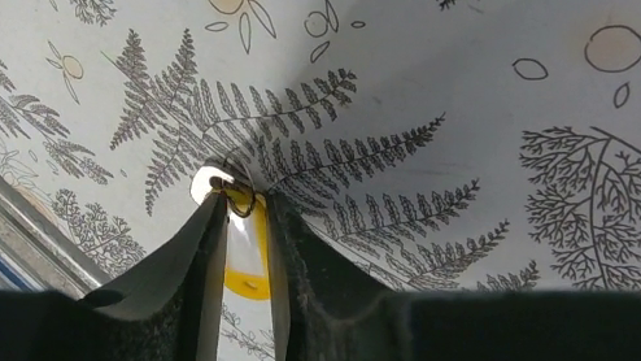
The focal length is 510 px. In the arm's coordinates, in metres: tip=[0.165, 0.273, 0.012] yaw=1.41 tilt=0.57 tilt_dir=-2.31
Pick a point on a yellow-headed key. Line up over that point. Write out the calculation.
Yellow-headed key: at (245, 256)
Where the gripper would land: (253, 194)
Gap right in the image ≈ -0.003 m
Gap up in the image ≈ -0.028 m
Image right, in the arm's axes = (cos(yaw), sin(yaw)) = (cos(1.41), sin(1.41)) = (0.160, 0.987)
Image up, in the arm's axes = (-sin(yaw), cos(yaw)) = (-0.987, 0.160)
Move = gap right × image right + gap up × image up = -0.003 × (0.160, 0.987) + (-0.028) × (-0.987, 0.160) = (0.027, -0.007) m
Target = tip + move = (0.165, 0.273) + (0.027, -0.007) = (0.192, 0.266) m
Length of the move = √(0.027² + (-0.007)²) = 0.028 m
Lined up before moving (within 0.02 m)? 0.028 ≥ 0.02, so no
